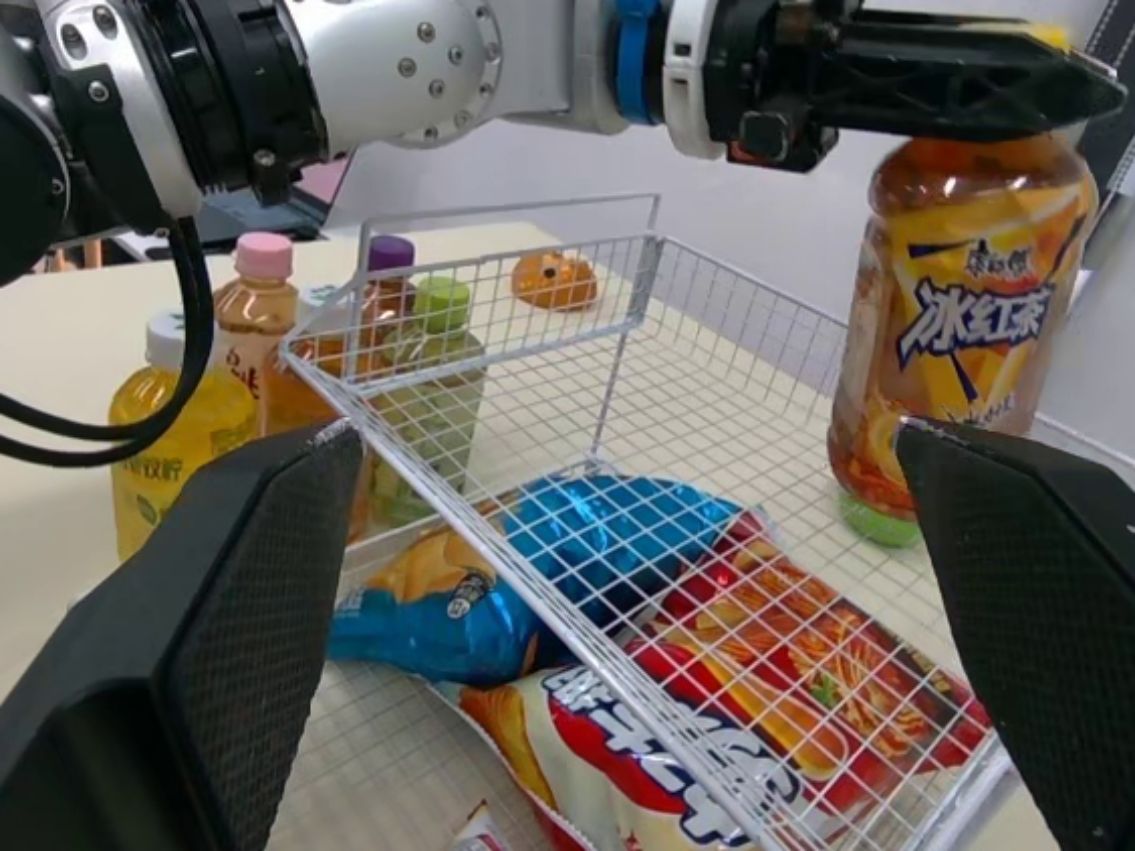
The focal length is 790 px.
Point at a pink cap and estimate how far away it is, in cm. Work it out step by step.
Pixel: (263, 259)
Endpoints: (234, 257), (293, 257)
Size in pixels = 293 - 234 = 59 px
True size ≈ 2.9 cm
Depth = focal length × true size / size in pixels = 790 × 2.9 / 59 = 38.8 cm
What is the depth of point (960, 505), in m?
0.09
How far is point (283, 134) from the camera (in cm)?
23.7
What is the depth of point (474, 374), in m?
0.42
